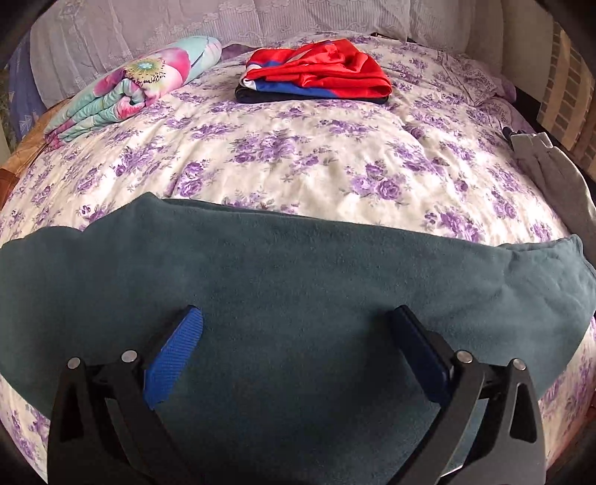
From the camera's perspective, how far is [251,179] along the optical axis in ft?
0.59

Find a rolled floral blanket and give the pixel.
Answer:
(127, 90)

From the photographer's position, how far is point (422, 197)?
16.2 centimetres

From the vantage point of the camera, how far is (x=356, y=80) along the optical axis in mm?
277

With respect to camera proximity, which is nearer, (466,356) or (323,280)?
(466,356)

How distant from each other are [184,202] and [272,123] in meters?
0.16

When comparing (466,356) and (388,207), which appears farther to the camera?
(388,207)

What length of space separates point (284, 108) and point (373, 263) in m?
0.26

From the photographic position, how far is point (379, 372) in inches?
3.34

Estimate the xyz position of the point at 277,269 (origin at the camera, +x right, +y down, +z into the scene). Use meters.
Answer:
(-0.009, 0.012, 0.115)

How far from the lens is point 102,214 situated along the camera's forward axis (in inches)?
6.32

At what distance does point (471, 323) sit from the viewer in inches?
3.50

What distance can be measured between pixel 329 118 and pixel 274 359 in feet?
0.89

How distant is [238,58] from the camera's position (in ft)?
1.68

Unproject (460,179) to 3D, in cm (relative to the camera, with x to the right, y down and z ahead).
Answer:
(17.5, -6.9, 19.0)

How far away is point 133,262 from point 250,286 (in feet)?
0.26

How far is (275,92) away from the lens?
29.0 cm

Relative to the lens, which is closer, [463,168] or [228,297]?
[228,297]
